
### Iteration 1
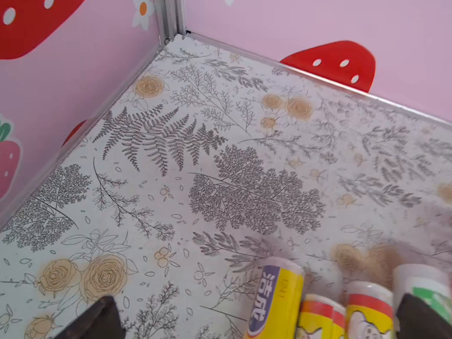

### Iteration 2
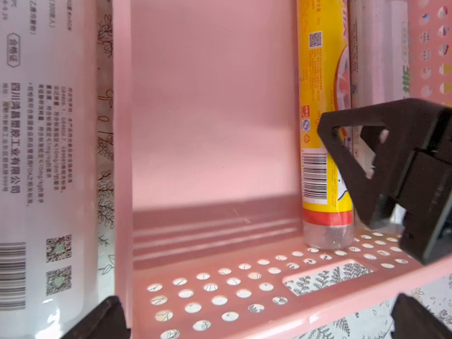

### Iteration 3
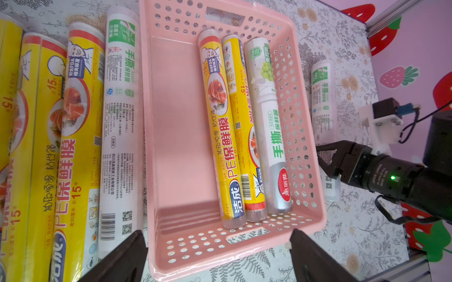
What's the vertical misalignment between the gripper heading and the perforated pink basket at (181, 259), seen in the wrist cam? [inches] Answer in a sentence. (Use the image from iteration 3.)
The vertical component of the perforated pink basket at (181, 259)'s offset from the gripper axis, in the wrist image, is 3.9 in down.

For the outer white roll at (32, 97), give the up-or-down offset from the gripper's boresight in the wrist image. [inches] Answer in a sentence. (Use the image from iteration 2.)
In the gripper's frame, the outer white roll at (32, 97) sits relative to its pointing line, up or down, at 1.8 in up.

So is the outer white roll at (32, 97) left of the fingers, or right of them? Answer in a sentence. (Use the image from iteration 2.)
Relative to the gripper, the outer white roll at (32, 97) is on the left.

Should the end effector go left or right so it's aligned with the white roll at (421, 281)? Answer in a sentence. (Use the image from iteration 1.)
The side of the gripper that the white roll at (421, 281) is on is the right.

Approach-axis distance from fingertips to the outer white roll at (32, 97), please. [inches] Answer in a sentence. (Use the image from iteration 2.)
Only counting the approach direction, the outer white roll at (32, 97) is forward of the fingertip plane by 2.4 in.

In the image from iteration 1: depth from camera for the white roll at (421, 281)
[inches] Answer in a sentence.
In camera coordinates, the white roll at (421, 281) has a depth of 9.9 in.

